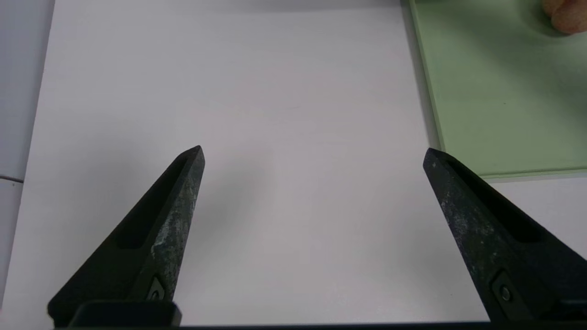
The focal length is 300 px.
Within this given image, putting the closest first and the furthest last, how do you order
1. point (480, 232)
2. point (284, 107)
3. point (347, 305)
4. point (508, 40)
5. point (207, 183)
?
1. point (480, 232)
2. point (347, 305)
3. point (207, 183)
4. point (284, 107)
5. point (508, 40)

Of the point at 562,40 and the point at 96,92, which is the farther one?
the point at 562,40

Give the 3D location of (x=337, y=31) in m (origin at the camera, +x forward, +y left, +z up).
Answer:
(0.351, -0.053, 0.161)

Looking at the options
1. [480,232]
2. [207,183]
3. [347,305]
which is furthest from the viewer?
[207,183]

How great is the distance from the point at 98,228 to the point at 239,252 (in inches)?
5.50

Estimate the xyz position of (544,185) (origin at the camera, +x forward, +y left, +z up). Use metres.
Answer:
(0.304, -0.261, -0.020)

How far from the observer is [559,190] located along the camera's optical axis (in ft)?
0.992

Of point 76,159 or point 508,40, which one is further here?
point 508,40

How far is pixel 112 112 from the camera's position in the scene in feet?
1.044

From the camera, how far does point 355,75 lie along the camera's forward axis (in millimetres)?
335

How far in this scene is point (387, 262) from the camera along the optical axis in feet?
0.920

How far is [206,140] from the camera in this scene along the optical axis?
311 mm

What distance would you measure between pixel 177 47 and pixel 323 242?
0.274 m

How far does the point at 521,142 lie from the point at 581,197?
7.8 cm

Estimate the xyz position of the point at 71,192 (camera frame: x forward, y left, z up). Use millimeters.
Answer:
(294, 222, -26)

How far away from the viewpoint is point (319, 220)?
0.952 ft

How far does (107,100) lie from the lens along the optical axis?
1.057ft

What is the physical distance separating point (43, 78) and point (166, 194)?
352 mm

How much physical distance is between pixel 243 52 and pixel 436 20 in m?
0.237

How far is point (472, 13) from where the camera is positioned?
1.180 ft

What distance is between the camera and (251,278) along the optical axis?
0.901 feet

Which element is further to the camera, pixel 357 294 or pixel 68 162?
pixel 68 162

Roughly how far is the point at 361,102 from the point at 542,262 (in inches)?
10.74
